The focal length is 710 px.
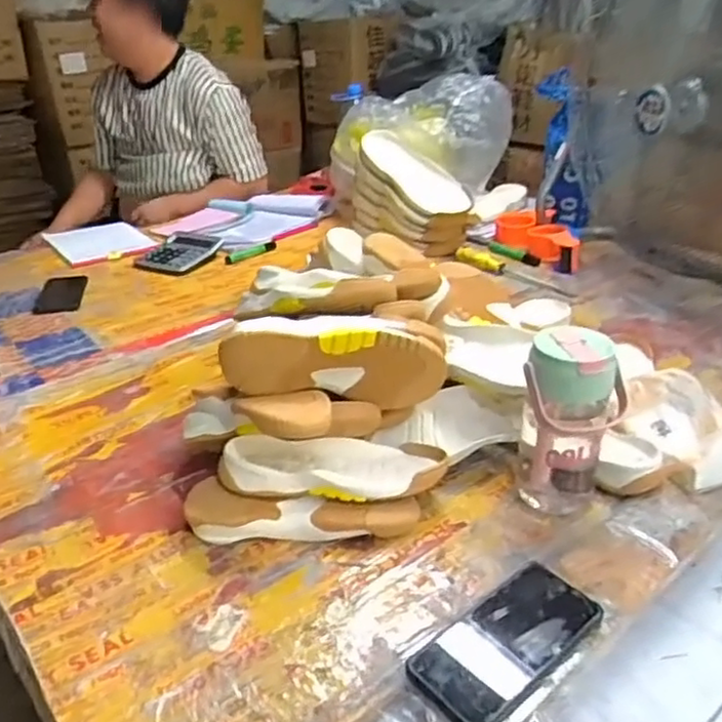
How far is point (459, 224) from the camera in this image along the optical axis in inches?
56.09

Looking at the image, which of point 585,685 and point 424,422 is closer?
point 585,685

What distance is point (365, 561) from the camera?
2.237 ft

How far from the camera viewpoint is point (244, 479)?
0.705 m

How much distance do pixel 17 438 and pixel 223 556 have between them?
0.356 m

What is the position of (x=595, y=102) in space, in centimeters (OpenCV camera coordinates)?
(45.5, -50.2, 137.5)

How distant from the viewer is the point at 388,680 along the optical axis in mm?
560

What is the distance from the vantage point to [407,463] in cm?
76.7

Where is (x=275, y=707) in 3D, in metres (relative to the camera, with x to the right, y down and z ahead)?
(-0.066, 0.266, 0.545)

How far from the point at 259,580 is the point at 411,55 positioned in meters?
2.465

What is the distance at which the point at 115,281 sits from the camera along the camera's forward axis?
1.377 metres

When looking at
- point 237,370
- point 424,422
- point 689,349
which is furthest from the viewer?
point 689,349

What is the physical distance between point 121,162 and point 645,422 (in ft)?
5.176

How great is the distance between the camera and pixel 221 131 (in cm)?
179.5

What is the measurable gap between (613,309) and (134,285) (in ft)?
2.868

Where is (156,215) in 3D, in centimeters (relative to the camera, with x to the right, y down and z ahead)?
(-51.6, -36.6, 178.8)

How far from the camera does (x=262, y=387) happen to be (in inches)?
28.23

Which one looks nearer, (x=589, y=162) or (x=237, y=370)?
(x=237, y=370)

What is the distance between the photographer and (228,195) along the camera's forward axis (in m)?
1.834

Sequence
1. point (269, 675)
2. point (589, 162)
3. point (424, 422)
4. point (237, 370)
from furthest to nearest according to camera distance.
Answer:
1. point (589, 162)
2. point (424, 422)
3. point (237, 370)
4. point (269, 675)

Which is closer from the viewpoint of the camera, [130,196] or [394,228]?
[394,228]

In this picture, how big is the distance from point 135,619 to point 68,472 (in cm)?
25.7

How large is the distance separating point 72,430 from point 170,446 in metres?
0.135
